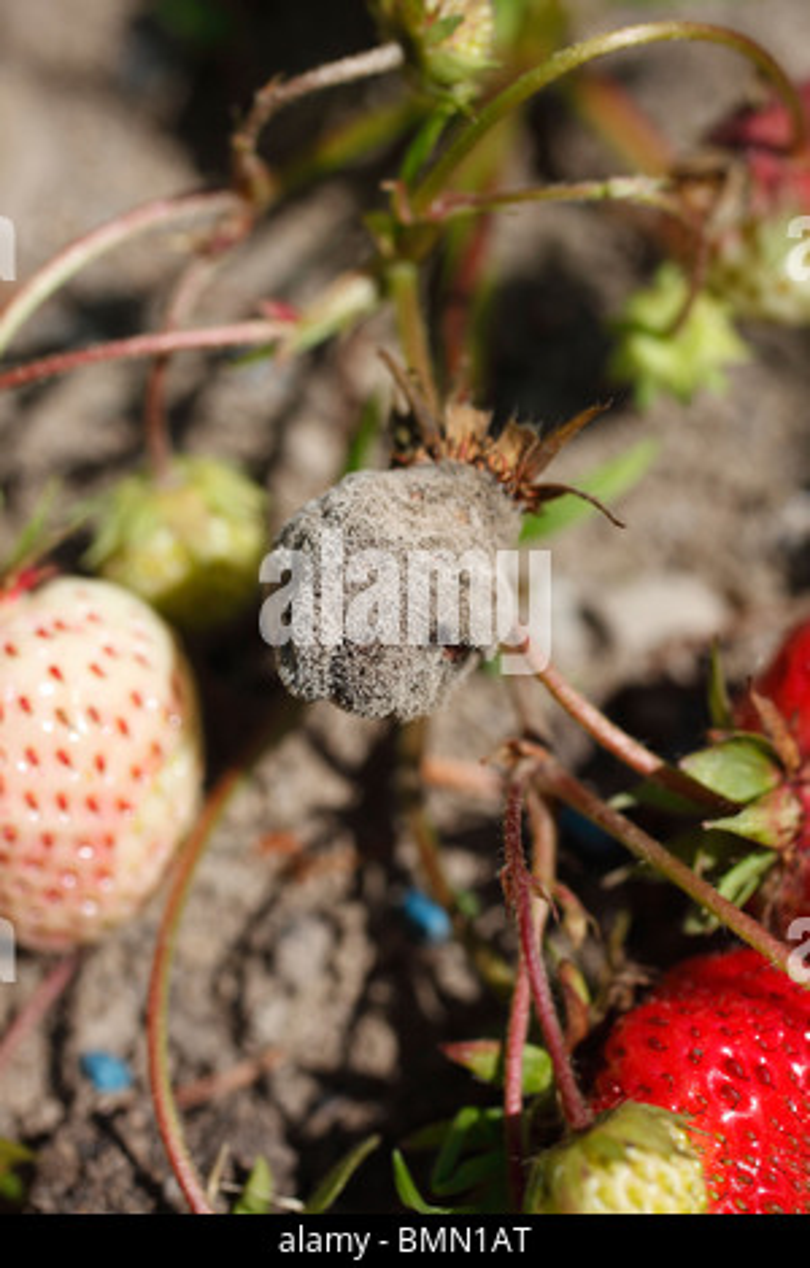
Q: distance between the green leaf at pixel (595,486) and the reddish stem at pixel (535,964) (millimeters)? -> Best guess: 53 millimetres.
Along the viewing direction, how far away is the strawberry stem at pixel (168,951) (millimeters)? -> Looks like 173 millimetres.
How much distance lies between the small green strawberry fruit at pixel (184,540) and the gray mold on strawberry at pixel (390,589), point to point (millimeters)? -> Straight line: 47 millimetres.
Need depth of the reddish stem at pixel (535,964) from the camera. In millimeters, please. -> Roughly 151 millimetres from the viewpoint.
